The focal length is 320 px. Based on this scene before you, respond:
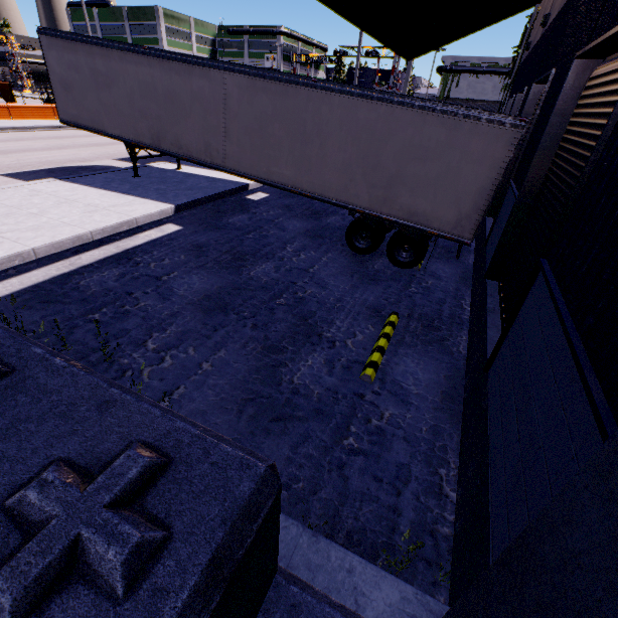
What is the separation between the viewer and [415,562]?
3409 mm

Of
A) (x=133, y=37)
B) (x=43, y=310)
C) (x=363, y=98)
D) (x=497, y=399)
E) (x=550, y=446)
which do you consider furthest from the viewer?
(x=133, y=37)

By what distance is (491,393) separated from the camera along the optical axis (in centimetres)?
360

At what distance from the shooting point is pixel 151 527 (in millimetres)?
1037

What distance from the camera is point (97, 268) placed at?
7191 mm

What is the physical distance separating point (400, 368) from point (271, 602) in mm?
4550

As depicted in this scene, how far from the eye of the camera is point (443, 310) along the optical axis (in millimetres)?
7688

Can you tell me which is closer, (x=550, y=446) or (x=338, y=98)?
(x=550, y=446)

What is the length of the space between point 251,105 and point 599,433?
1005 cm

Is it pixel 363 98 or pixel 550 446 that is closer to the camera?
pixel 550 446

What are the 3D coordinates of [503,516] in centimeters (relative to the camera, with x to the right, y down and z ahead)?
(142, 151, 235)

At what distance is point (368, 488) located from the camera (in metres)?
3.98

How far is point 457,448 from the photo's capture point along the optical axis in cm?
462

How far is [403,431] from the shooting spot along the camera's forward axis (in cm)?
473

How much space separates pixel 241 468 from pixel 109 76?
45.0 ft

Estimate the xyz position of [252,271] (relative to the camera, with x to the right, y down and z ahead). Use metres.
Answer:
(-1.41, -0.94, 8.01)

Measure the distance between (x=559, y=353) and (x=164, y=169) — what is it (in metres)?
15.2

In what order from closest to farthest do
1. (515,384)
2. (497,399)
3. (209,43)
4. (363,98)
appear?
(515,384), (497,399), (363,98), (209,43)

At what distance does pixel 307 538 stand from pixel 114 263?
7171mm

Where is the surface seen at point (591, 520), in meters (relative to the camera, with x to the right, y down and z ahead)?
(1.02, 0.76, 1.17)

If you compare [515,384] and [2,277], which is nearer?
[515,384]

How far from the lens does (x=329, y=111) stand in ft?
26.6

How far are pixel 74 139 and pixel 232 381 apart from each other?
24.0 metres
